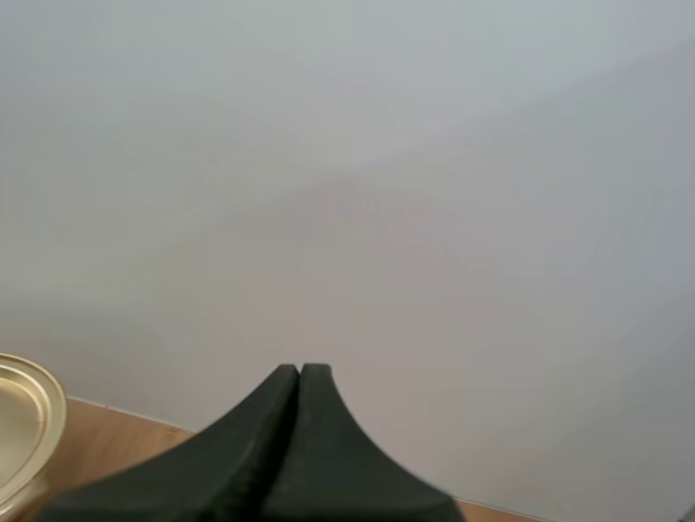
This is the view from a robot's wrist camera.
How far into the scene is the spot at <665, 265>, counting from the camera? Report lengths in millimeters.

344mm

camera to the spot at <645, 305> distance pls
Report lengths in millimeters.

361mm

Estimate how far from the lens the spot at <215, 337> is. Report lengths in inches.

16.5in

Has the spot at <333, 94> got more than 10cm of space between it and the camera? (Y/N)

Y

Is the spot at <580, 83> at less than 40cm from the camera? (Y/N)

Y

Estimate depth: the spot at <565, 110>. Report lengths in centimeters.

30.4cm

